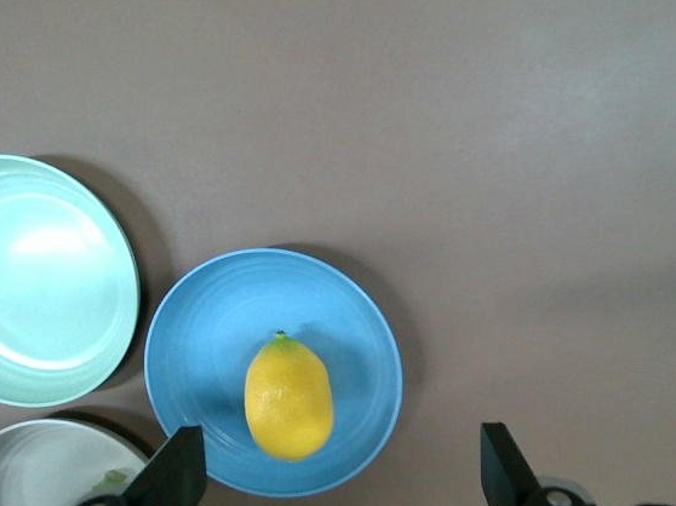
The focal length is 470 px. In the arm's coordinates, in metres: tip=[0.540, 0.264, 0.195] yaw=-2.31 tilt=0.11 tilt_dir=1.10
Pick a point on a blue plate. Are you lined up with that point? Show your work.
Blue plate: at (204, 331)
Going straight down, the gripper lands at: (386, 298)
Gap right in the picture ≈ -0.145 m
Gap up in the picture ≈ -0.025 m
Picture right, in the arm's axes = (cos(yaw), sin(yaw)) = (cos(-2.31), sin(-2.31)) = (-0.674, -0.739)
Picture up, in the arm's axes = (-sin(yaw), cos(yaw)) = (0.739, -0.674)
Move = gap right × picture right + gap up × picture up = -0.145 × (-0.674, -0.739) + (-0.025) × (0.739, -0.674) = (0.079, 0.124) m
Goal = tip + move = (0.540, 0.264) + (0.079, 0.124) = (0.619, 0.388) m
Length of the move = √(0.079² + 0.124²) = 0.147 m
Lined up (within 0.02 m)? 0.147 ≥ 0.02, so no
